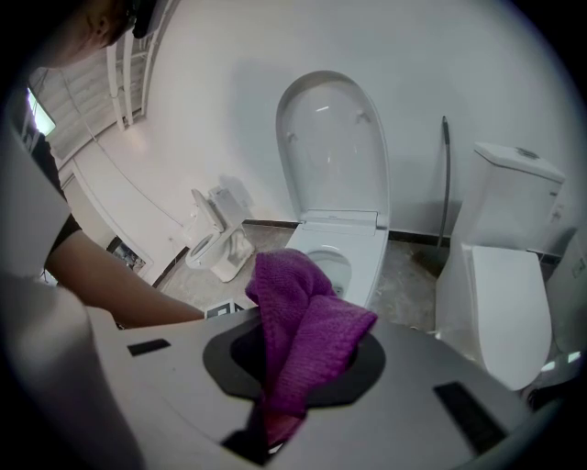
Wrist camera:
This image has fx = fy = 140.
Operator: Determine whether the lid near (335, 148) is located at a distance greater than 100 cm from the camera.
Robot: nope
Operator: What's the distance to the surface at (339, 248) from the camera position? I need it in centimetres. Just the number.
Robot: 48.5
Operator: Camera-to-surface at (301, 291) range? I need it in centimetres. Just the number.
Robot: 8.9
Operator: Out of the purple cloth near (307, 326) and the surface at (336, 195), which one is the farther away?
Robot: surface at (336, 195)
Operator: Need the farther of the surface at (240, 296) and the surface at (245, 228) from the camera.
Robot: surface at (245, 228)
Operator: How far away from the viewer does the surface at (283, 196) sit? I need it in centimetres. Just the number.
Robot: 123.6
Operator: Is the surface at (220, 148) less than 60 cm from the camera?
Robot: nope
